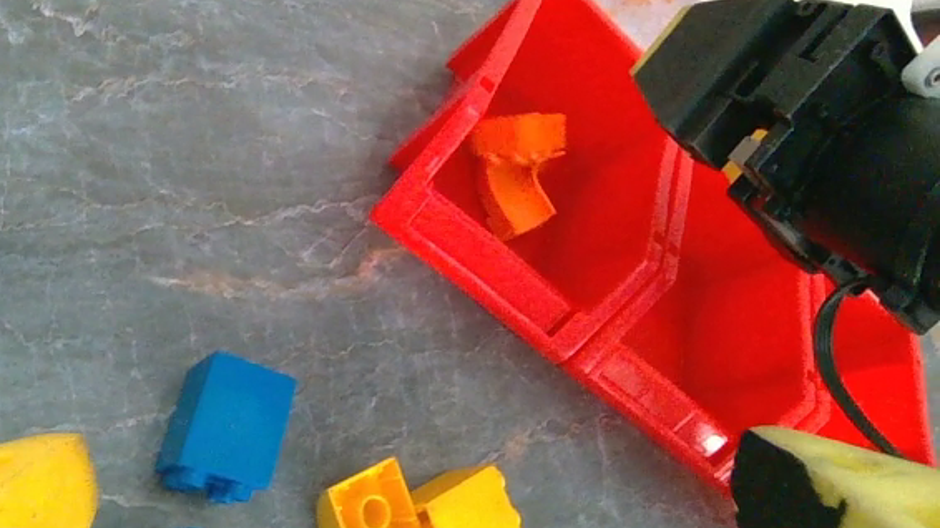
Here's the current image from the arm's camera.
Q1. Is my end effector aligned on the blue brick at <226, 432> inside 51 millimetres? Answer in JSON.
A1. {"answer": false}

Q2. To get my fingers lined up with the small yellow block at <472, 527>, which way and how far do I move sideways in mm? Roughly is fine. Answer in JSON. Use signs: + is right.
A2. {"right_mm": 25}

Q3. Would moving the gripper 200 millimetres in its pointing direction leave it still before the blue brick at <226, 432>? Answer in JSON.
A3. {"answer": false}

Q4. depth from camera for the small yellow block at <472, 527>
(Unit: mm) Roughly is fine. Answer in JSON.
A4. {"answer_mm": 252}

